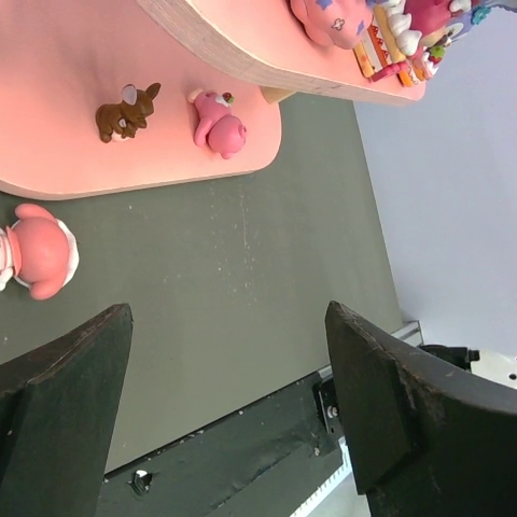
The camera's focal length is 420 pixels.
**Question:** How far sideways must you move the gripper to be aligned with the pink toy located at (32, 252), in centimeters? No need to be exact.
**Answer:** The horizontal offset in the image from the tool tip to the pink toy located at (32, 252) is 11 cm to the left.

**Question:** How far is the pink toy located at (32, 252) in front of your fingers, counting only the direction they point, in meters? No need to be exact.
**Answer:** Counting only the direction the gripper points, the pink toy located at (32, 252) is ahead of the jaw tips by 0.08 m.

